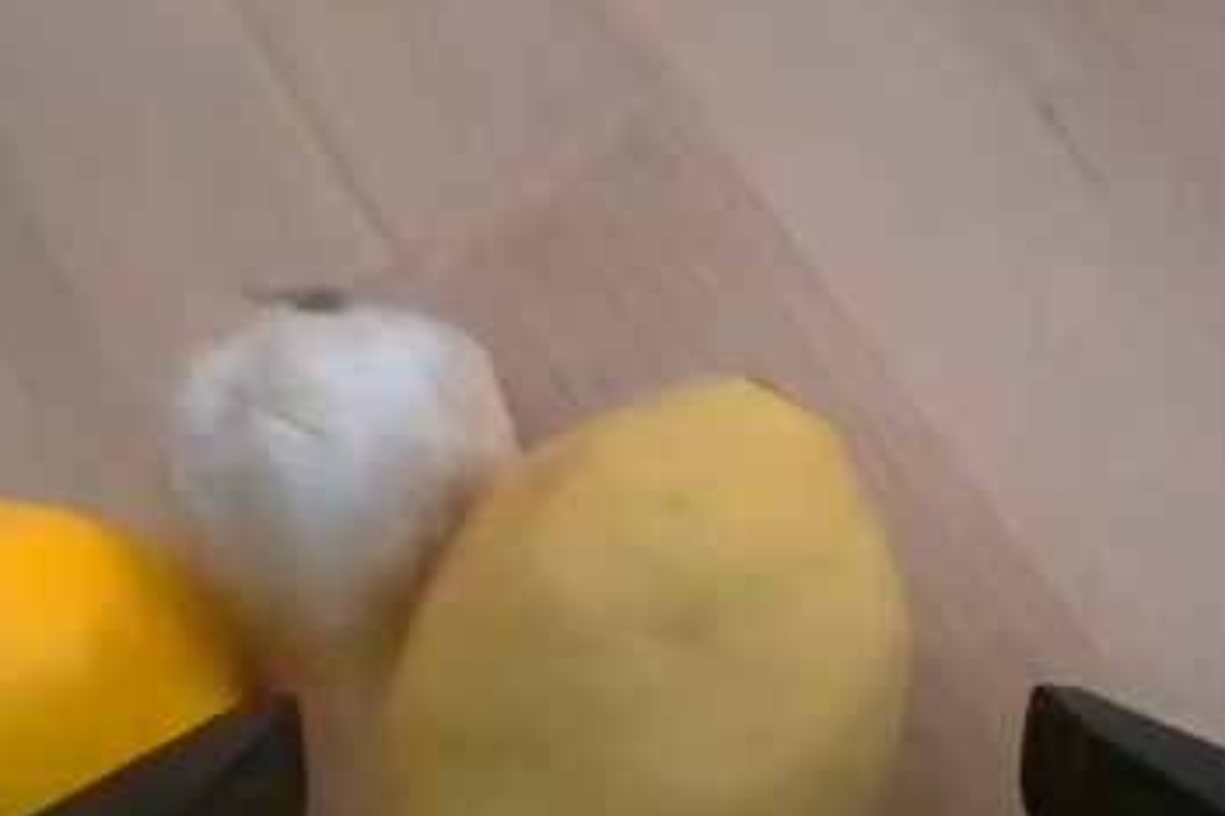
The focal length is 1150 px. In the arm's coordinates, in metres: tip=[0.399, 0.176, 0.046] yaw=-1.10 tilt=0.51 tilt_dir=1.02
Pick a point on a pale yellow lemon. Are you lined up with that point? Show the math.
Pale yellow lemon: at (638, 719)
Where the gripper would land: (655, 755)
Offset right in the image ~ -0.001 m
Offset up in the image ~ 0.004 m
Image right, in the arm's axes = (cos(yaw), sin(yaw)) = (cos(-1.10), sin(-1.10)) = (0.454, -0.891)
Image up, in the arm's axes = (-sin(yaw), cos(yaw)) = (0.891, 0.454)
Move = offset right * image right + offset up * image up = -0.001 * (0.454, -0.891) + 0.004 * (0.891, 0.454) = (0.003, 0.003) m
New position = tip + move = (0.399, 0.176) + (0.003, 0.003) = (0.402, 0.179) m
Distance to move = sqrt(0.003**2 + 0.003**2) = 0.004 m
Lined up (within 0.02 m)? 0.004 < 0.02, so yes
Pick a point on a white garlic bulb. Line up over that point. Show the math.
White garlic bulb: at (334, 457)
Where the gripper would land: (655, 755)
Offset right in the image ~ -0.037 m
Offset up in the image ~ 0.031 m
Image right, in the arm's axes = (cos(yaw), sin(yaw)) = (cos(-1.10), sin(-1.10)) = (0.454, -0.891)
Image up, in the arm's axes = (-sin(yaw), cos(yaw)) = (0.891, 0.454)
Move = offset right * image right + offset up * image up = -0.037 * (0.454, -0.891) + 0.031 * (0.891, 0.454) = (0.011, 0.047) m
New position = tip + move = (0.399, 0.176) + (0.011, 0.047) = (0.410, 0.223) m
Distance to move = sqrt(0.011**2 + 0.047**2) = 0.048 m
Lined up before moving (within 0.02 m)? 0.048 >= 0.02, so no
